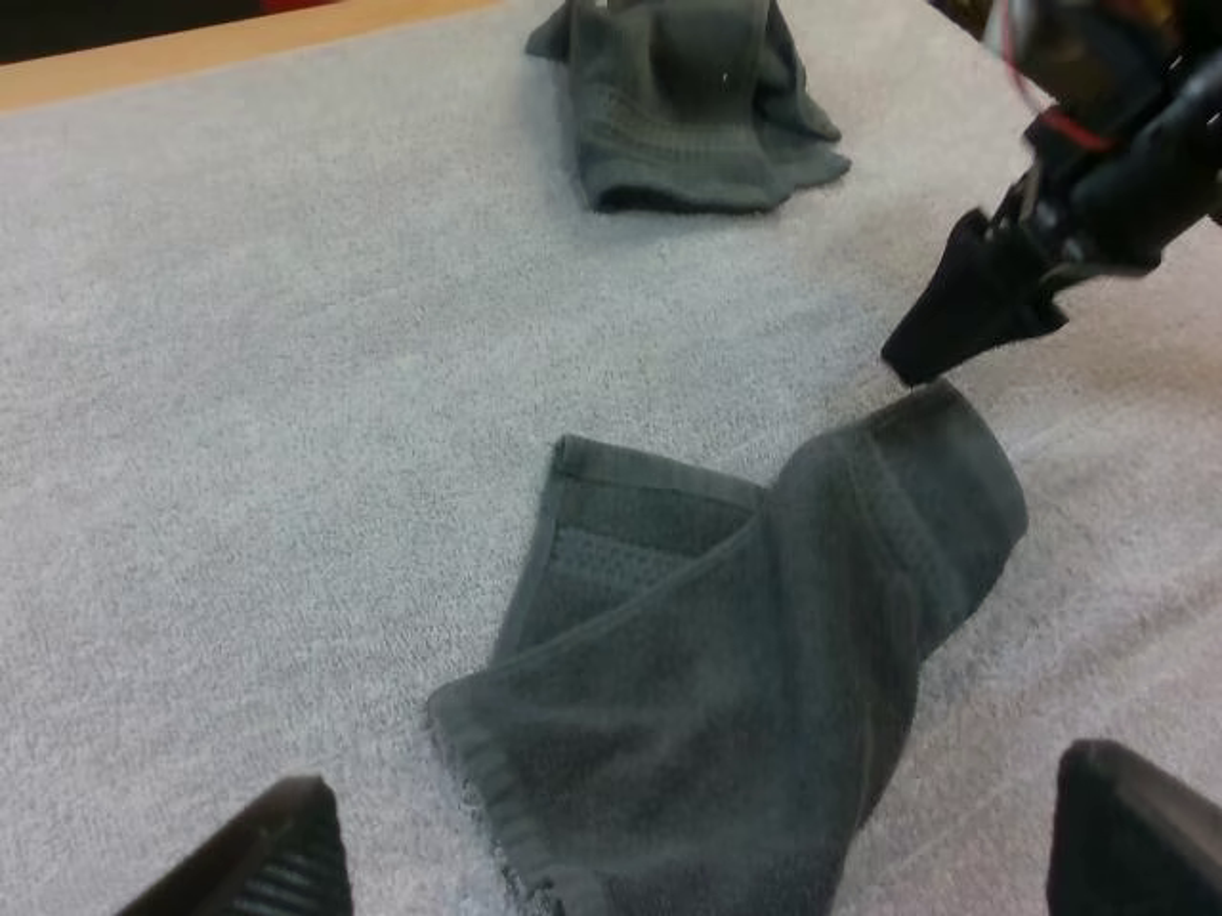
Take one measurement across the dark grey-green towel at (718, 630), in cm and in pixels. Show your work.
Actual size: about 16.7 cm
Edge pixels: (538, 537), (908, 728)
Apparent size = sqrt((908 - 538)^2 + (728 - 537)^2) = 416 px
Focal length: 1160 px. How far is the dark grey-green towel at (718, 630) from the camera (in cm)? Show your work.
Distance from the camera = focal length * actual size / apparent size = 1160 * 16.7 / 416 = 46.6 cm
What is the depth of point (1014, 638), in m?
0.49
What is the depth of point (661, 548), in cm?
48.5
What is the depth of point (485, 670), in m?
0.44
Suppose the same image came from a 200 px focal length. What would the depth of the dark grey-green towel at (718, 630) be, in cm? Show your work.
Distance from the camera = focal length * actual size / apparent size = 200 * 16.7 / 416 = 8.0 cm
